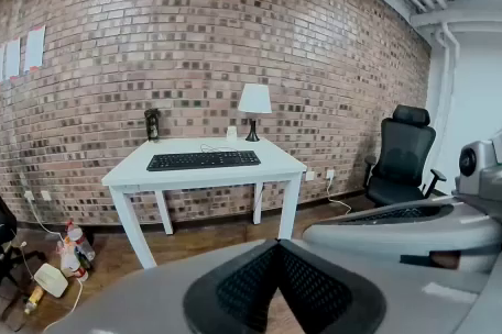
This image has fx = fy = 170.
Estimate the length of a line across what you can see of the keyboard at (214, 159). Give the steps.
Actual span ≈ 43.1 cm
Edge pixels: (149, 163), (256, 157)
Span in the image = √((256 - 149)² + (163 - 157)²) = 107 px
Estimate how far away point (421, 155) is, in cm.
124.1
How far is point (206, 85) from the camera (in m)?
0.97
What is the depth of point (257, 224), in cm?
140.4
